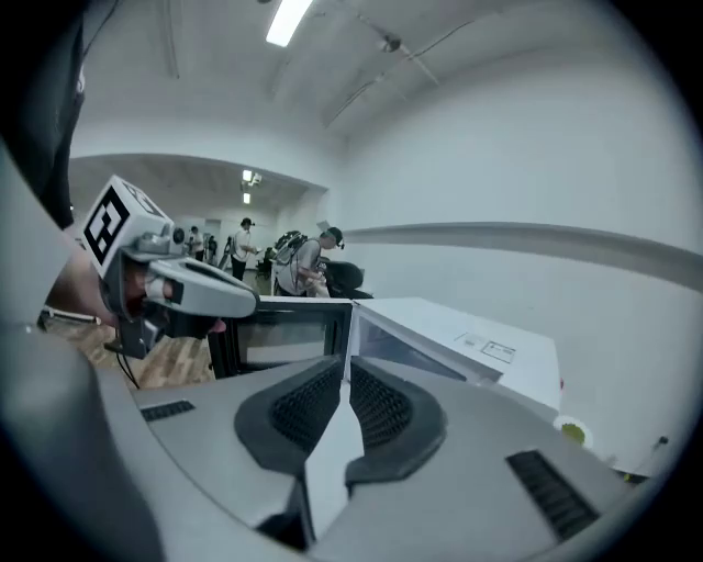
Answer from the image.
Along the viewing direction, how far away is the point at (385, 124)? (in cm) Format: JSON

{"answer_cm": 165}

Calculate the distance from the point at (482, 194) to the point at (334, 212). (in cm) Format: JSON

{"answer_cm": 208}

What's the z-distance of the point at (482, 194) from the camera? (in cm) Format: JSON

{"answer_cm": 89}

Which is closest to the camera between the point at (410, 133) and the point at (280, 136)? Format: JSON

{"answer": "point at (410, 133)"}

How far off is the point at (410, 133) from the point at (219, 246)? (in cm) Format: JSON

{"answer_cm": 541}

